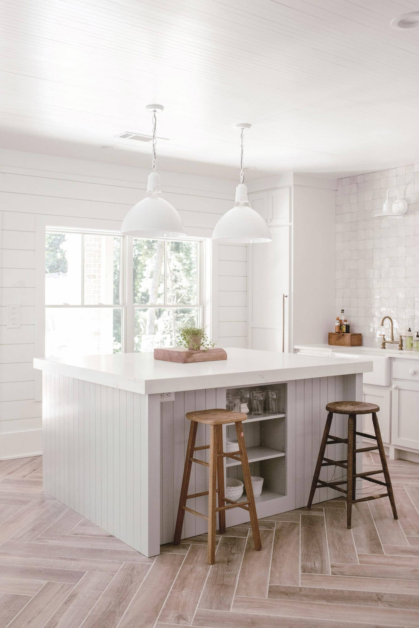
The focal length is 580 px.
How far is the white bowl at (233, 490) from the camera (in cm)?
342.8
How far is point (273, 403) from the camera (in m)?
3.682
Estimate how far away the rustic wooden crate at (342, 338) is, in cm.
593.4
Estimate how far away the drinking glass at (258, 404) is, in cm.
362.3
